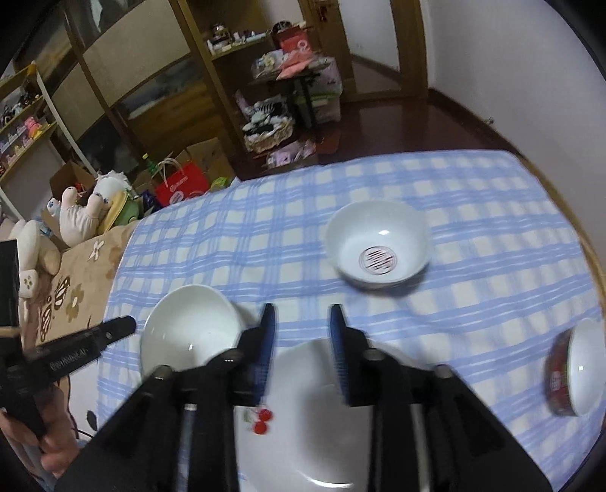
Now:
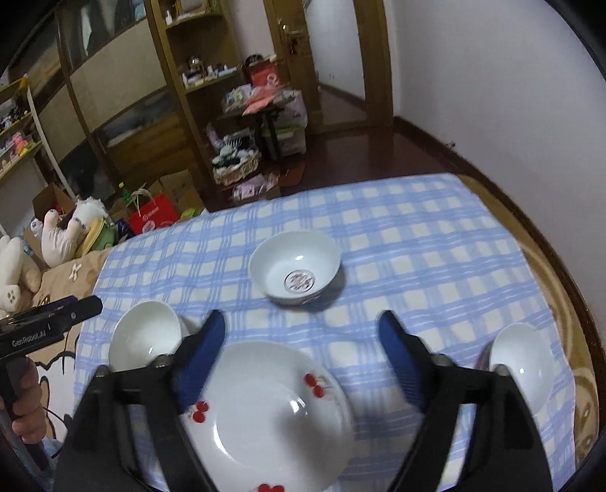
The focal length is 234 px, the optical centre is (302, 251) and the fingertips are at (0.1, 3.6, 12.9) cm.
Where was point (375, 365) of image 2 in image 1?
[468, 358]
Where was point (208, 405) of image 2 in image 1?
[272, 414]
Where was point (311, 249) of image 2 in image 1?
[394, 221]
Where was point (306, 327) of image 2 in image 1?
[393, 316]
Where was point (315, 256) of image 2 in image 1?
[397, 230]
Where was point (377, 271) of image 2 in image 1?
[459, 251]
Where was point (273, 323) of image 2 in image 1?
[353, 310]
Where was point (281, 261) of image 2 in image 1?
[355, 235]
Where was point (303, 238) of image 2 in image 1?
[384, 209]
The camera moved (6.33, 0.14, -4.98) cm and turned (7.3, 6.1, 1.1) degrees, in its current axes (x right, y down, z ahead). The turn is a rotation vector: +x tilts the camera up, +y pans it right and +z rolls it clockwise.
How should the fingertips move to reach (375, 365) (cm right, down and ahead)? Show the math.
In image 1: (468, 358)
Lens distortion: too large to triangulate
Depth by eye ≈ 21.2 cm
Right of the camera ≈ 7.5 cm
Down from the camera ≈ 11.7 cm
Offset = (right, down, depth) − fingertips = (7.5, 11.7, 21.2) − (0.1, 3.6, 12.9) = (7.4, 8.1, 8.3) cm
Between the fingers? no
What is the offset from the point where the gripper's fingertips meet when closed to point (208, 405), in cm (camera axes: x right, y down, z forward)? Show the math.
In image 1: (272, 414)
Lens distortion: too large to triangulate
Depth by eye ≈ 20.7 cm
Right of the camera ≈ -10.6 cm
Down from the camera ≈ 17.6 cm
Offset = (right, down, depth) − fingertips = (-10.6, 17.6, 20.7) − (0.1, 3.6, 12.9) = (-10.7, 14.0, 7.8) cm
Between the fingers? no
